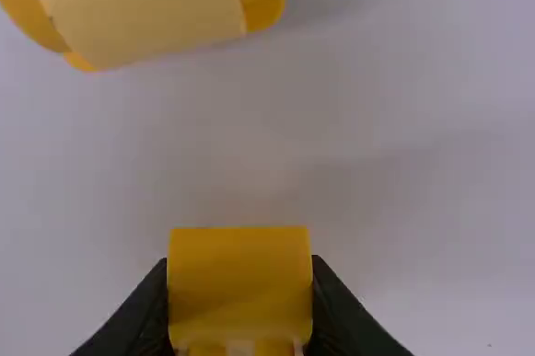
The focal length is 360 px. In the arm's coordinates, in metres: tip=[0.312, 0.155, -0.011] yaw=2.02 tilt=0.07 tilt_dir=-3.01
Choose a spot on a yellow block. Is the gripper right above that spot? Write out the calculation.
Yellow block: pixel (240, 283)
Going straight down, the gripper lands at: (244, 277)
Gap right in the picture ≈ -0.001 m
Gap up in the picture ≈ 0.009 m
Picture right, in the arm's axes = (cos(yaw), sin(yaw)) = (cos(2.02), sin(2.02)) = (-0.434, 0.901)
Picture up, in the arm's axes = (-sin(yaw), cos(yaw)) = (-0.901, -0.434)
Move = gap right · picture right + gap up · picture up = -0.001 · (-0.434, 0.901) + 0.009 · (-0.901, -0.434) = (-0.008, -0.005) m
Target = tip + move = (0.312, 0.155) + (-0.008, -0.005) = (0.304, 0.150) m
Distance to move = √((-0.008)² + (-0.005)²) = 0.009 m
Lined up (within 0.02 m)? 0.009 < 0.02, so yes
